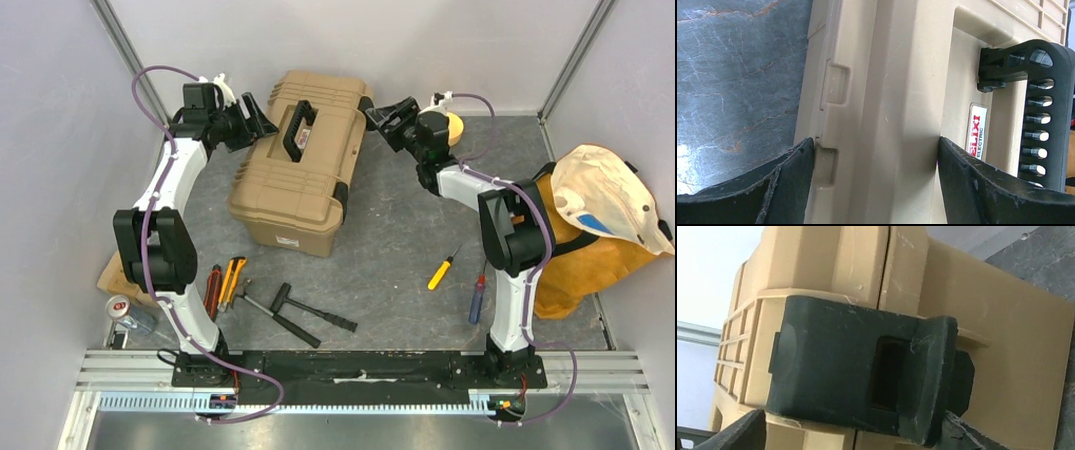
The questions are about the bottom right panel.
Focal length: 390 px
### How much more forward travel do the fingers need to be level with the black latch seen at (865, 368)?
0.023 metres

